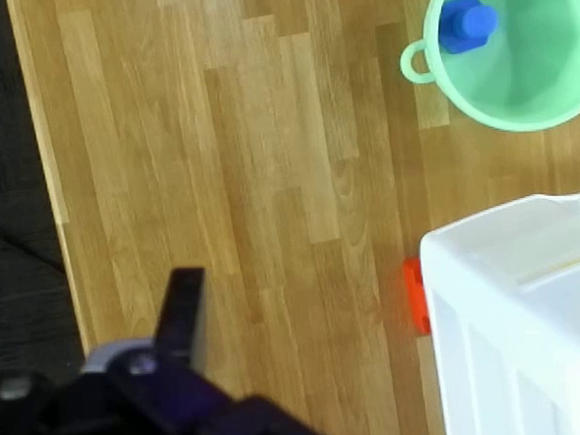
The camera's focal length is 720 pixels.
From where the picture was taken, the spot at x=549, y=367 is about 15 in away.
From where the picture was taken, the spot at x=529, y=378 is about 17 in away.
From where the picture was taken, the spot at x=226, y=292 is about 26 in away.
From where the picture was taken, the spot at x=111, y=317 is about 25 in away.
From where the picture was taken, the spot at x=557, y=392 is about 15 in away.
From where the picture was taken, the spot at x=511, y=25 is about 24 in away.
